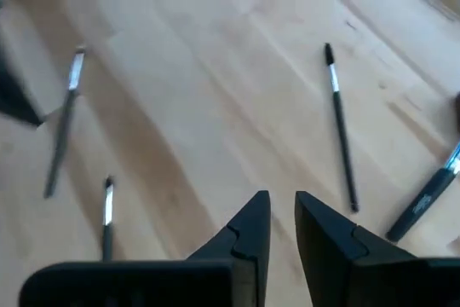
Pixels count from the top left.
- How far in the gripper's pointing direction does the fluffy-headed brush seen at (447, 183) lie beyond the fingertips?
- Roughly 3.5 in.
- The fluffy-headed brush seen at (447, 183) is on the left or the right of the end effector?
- Right, no doubt.
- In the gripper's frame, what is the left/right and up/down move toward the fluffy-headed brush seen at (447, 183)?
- It's 5.1 in to the right and 1.5 in down.
